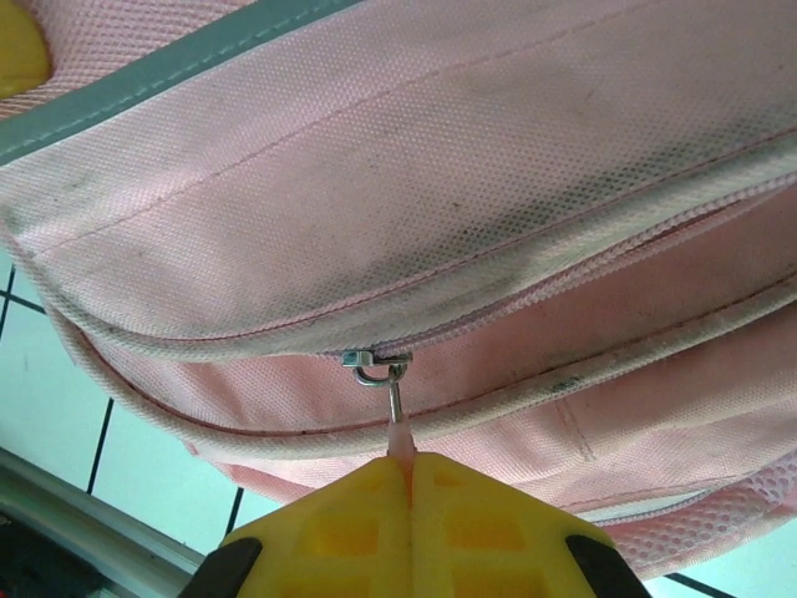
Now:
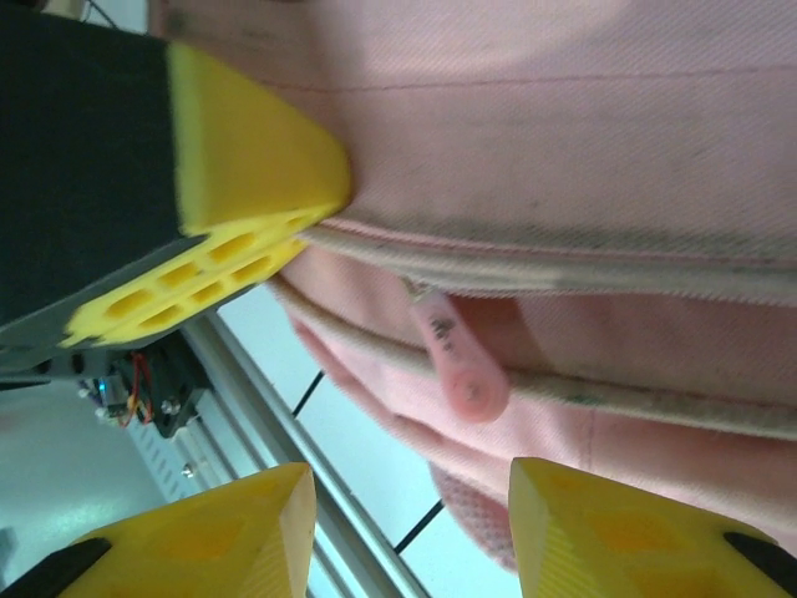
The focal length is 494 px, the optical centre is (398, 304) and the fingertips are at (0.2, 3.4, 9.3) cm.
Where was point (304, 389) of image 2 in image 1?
[225, 527]
